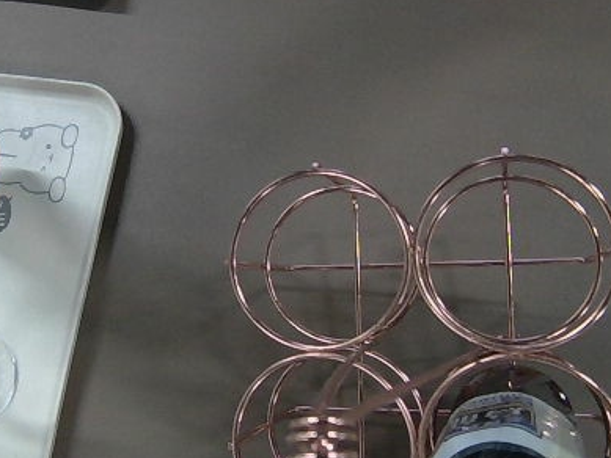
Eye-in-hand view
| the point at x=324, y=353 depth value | 47 cm |
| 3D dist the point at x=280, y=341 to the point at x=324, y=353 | 3 cm |
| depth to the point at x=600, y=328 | 47 cm |
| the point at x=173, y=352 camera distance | 48 cm |
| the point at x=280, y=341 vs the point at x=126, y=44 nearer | the point at x=280, y=341 |
